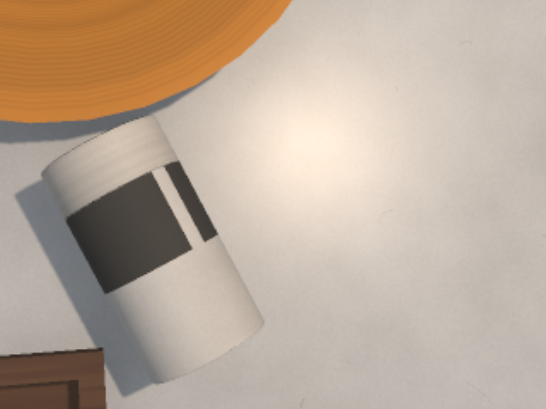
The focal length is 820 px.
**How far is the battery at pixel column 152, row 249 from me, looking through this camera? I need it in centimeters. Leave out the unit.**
19.6

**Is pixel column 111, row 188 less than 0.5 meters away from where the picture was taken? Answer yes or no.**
yes

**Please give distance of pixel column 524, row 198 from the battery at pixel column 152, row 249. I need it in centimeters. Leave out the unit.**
12.1

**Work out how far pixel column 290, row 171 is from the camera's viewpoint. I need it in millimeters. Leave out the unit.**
239

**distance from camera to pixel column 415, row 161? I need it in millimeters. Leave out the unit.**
248

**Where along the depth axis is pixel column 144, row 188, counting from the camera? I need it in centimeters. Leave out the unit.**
19.7

